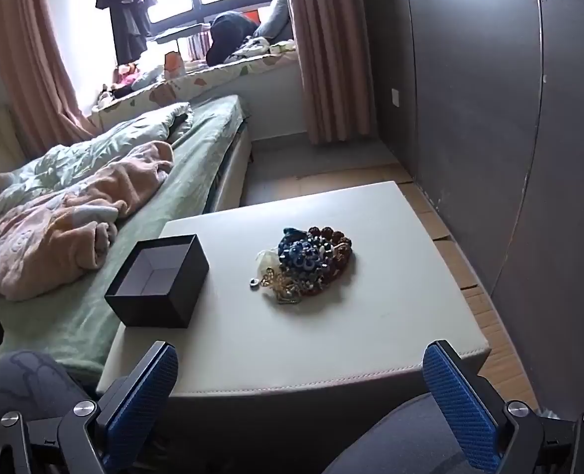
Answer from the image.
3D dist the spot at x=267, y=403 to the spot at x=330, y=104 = 172 cm.
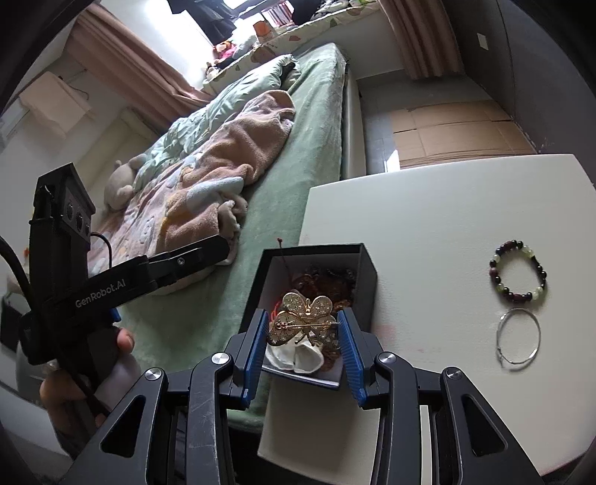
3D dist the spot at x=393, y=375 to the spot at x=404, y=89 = 164 cm.
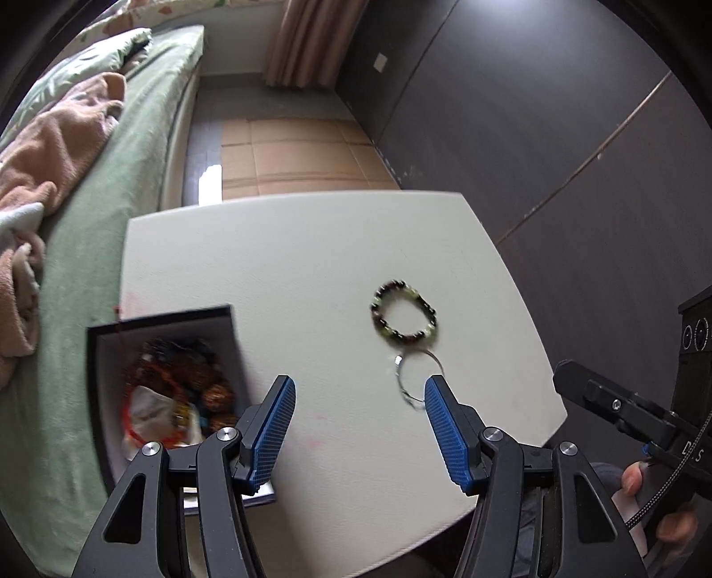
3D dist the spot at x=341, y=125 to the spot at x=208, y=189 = 75 cm.
